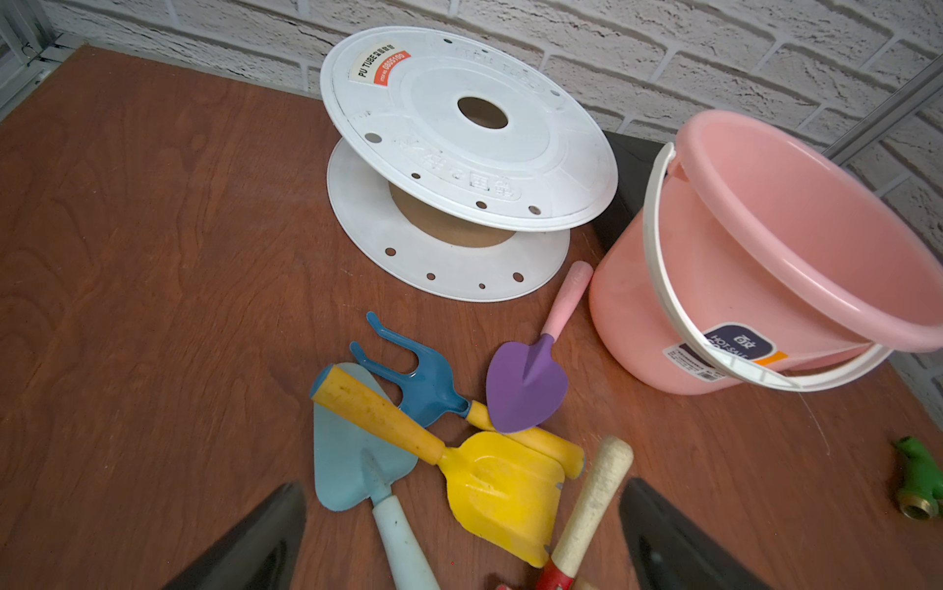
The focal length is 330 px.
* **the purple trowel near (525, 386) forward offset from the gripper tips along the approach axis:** 17 centimetres
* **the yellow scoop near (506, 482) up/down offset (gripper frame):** Down: 14 centimetres
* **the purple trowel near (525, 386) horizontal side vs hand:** Right
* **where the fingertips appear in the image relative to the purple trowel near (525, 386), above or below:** Below
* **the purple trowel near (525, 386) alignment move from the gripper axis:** Right: 5 centimetres, then down: 11 centimetres
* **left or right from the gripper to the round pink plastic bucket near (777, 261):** Right
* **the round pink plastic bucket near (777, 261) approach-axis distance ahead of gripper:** 12 centimetres
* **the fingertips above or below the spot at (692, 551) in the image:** Above
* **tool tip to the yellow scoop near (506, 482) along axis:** 11 centimetres
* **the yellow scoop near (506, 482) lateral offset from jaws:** Right: 3 centimetres
